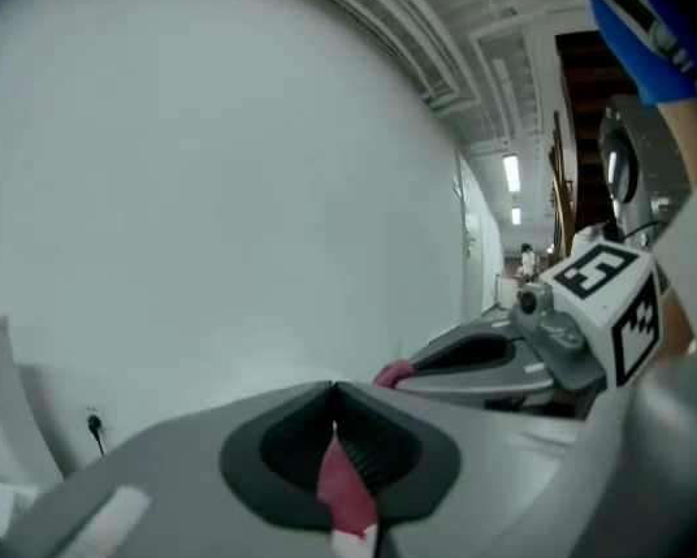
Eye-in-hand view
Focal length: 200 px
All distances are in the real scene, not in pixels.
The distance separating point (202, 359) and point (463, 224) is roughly 2414 mm.
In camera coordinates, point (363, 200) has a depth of 819 mm.
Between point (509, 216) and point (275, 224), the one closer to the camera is point (275, 224).
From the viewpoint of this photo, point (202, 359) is 404 mm away.
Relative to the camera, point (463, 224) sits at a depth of 1982 mm.
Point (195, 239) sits 398 mm from the camera.
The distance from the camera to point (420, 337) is 1227 mm.
